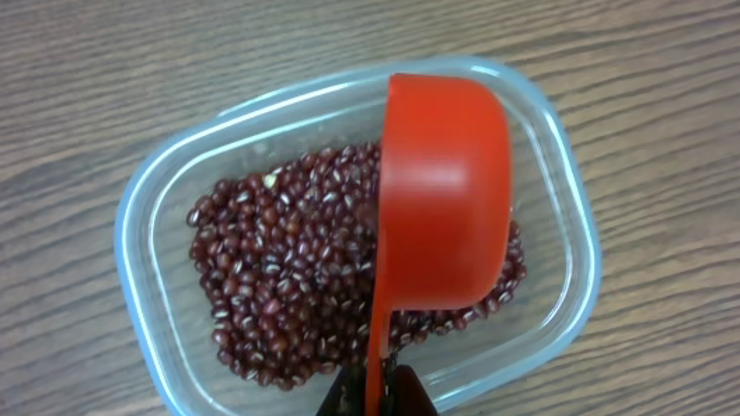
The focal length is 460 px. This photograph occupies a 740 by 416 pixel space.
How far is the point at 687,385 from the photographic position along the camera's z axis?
0.755ft

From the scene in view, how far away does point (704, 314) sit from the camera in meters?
0.23

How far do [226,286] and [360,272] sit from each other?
0.181ft

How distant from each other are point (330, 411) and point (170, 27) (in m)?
0.22

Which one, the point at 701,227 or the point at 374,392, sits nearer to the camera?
the point at 374,392

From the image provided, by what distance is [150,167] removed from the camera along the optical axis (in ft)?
0.49

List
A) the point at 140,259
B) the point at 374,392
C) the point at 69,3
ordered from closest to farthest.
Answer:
the point at 374,392 < the point at 140,259 < the point at 69,3

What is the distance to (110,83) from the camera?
0.22m

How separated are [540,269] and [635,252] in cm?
5.4

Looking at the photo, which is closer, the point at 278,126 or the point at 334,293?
the point at 278,126

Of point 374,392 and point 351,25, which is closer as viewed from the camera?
point 374,392

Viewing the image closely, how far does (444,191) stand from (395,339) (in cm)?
11.6

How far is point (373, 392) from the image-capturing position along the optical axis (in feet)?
0.25

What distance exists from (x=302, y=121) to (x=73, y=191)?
0.13 m

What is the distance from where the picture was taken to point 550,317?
0.16 meters

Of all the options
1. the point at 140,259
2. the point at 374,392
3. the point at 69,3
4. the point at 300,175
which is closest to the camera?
the point at 374,392

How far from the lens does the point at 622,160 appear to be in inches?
9.30

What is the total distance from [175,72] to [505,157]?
0.605 ft

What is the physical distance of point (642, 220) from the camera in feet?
0.77

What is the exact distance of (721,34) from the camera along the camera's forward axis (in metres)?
0.24

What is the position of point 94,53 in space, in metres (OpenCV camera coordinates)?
(-0.132, -0.074, 0.224)

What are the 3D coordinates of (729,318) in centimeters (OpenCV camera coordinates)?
(19.4, 6.0, 23.4)

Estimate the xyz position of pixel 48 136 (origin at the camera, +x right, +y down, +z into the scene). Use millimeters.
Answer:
(-151, -34, 221)
